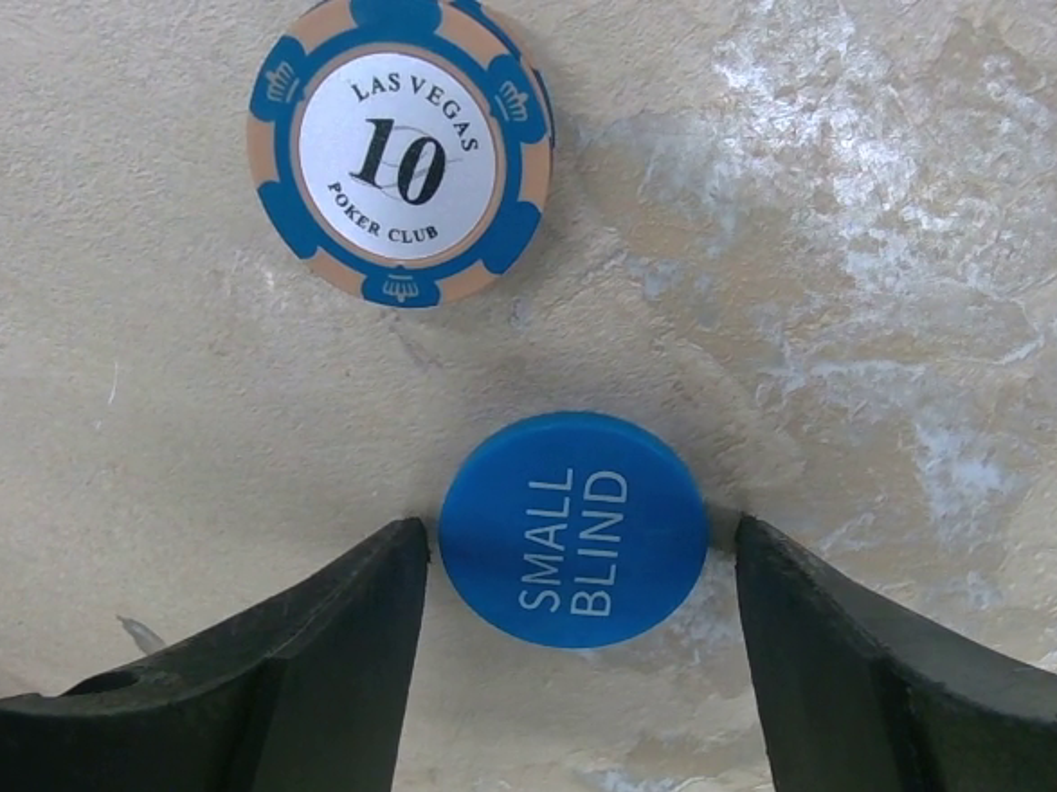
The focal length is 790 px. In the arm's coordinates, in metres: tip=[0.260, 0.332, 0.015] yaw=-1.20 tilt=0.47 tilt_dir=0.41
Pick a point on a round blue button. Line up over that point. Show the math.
Round blue button: pixel (575, 530)
Where the gripper would land: (577, 578)
Error right in the image ≈ 0.000 m
Error up in the image ≈ 0.011 m
Image right, in the arm's axes = (cos(yaw), sin(yaw)) = (cos(-1.20), sin(-1.20)) = (0.362, -0.932)
Image up, in the arm's axes = (-sin(yaw), cos(yaw)) = (0.932, 0.362)
Move = error right · image right + error up · image up = 0.000 · (0.362, -0.932) + 0.011 · (0.932, 0.362) = (0.010, 0.004) m
Goal = tip + move = (0.260, 0.332) + (0.010, 0.004) = (0.270, 0.336) m
Length of the move = √(0.010² + 0.004²) = 0.011 m
Already lined up (within 0.02 m)? 0.011 < 0.02, so yes
